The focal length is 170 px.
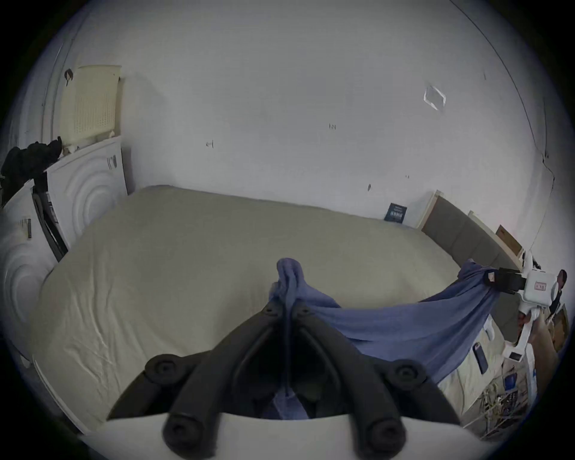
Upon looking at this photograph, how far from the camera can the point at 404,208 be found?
1070 millimetres

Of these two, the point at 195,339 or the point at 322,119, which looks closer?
the point at 195,339

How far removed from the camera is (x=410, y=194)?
3.310ft

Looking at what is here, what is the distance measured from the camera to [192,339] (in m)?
0.282

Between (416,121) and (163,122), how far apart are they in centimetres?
154.6

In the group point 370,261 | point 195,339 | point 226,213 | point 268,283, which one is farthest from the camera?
point 226,213

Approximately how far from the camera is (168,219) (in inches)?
23.56

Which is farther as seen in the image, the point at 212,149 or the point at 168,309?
the point at 212,149

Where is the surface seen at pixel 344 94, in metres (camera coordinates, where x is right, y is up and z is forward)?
(0.298, 0.717, 0.675)

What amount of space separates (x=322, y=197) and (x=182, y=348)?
0.976 metres

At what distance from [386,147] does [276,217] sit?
0.781 meters

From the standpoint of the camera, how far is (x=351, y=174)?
93.1 cm

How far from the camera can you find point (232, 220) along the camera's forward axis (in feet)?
2.285

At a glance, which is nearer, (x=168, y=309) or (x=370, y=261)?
(x=168, y=309)

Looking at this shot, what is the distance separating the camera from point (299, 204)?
3.323 feet

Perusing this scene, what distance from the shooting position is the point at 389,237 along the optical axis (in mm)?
854

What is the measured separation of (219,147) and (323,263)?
79.4 cm

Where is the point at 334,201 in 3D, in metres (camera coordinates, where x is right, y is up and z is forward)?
(0.294, 0.179, 1.025)

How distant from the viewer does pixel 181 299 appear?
0.352 metres

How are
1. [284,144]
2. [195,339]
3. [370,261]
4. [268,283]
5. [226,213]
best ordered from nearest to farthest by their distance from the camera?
[195,339], [268,283], [370,261], [226,213], [284,144]

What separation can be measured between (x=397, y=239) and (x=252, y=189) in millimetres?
896

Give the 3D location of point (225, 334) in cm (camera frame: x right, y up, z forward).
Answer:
(-13.8, -22.9, 31.5)

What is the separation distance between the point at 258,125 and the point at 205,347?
931 mm
